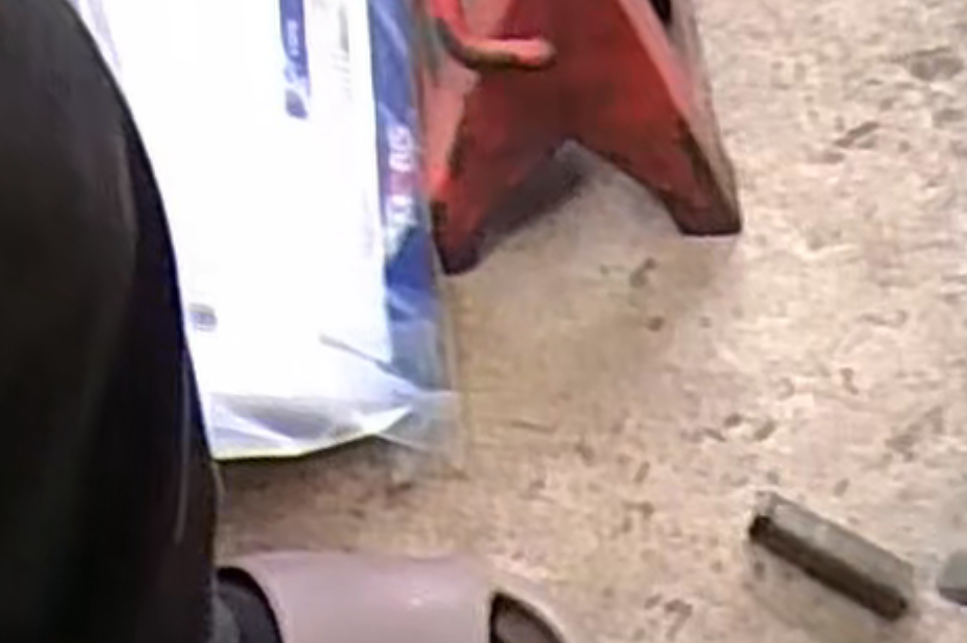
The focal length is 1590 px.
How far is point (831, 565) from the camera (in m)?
0.704
